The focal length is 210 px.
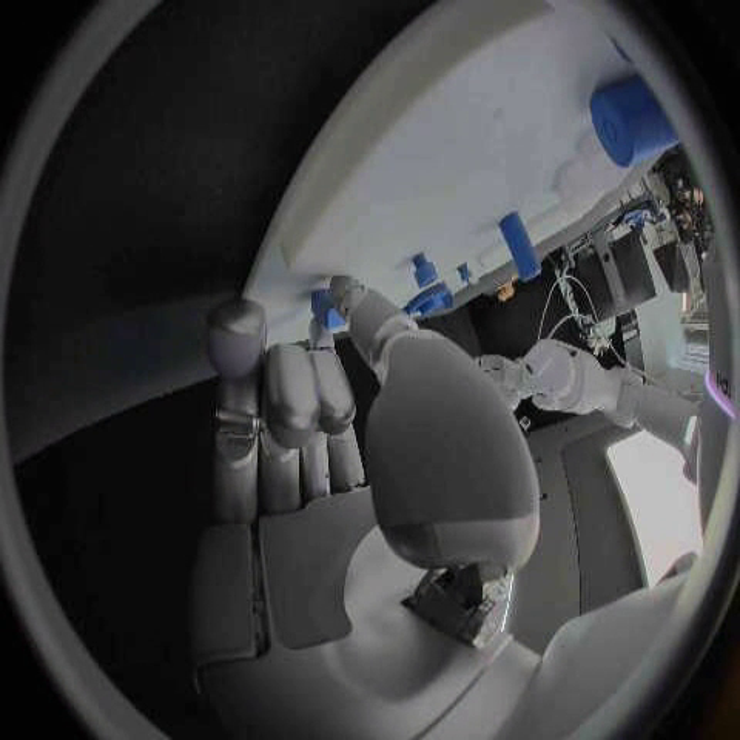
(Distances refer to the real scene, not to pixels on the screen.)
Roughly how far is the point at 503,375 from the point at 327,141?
0.47 meters

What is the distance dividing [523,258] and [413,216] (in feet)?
0.30

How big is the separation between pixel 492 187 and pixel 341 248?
0.08 meters

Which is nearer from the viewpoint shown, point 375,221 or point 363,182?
point 363,182

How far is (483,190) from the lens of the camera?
2.96 inches

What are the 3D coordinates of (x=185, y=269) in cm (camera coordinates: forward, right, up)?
(7.0, -8.1, 3.7)

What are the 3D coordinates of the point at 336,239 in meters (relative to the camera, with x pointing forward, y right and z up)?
(0.073, -0.010, 0.039)

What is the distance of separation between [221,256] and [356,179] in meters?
0.07

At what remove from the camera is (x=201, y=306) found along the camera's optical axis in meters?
0.10

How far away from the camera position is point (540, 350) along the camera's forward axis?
12.73 inches

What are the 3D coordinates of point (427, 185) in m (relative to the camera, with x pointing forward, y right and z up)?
(0.062, 0.023, 0.053)

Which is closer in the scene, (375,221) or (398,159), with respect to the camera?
(398,159)

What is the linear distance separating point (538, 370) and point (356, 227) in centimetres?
41.6

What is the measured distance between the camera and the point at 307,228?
2.45 inches

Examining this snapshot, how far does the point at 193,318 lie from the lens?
10.1cm

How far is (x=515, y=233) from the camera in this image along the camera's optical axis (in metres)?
0.11

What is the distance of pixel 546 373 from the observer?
11.98 inches

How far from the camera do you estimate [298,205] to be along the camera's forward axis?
2.45 inches

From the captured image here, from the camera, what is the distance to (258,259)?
0.277 feet

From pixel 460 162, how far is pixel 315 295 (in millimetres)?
98
